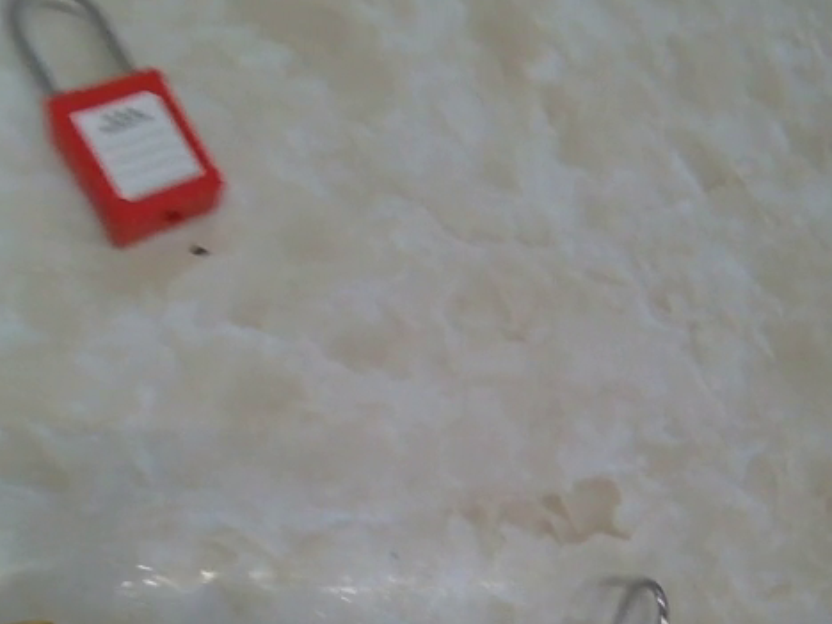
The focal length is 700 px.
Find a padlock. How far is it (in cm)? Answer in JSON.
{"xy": [134, 153], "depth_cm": 21.9}
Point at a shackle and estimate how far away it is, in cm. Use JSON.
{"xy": [639, 589], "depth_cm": 29.2}
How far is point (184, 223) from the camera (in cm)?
24.0
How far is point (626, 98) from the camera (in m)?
0.343
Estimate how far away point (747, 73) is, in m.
0.387
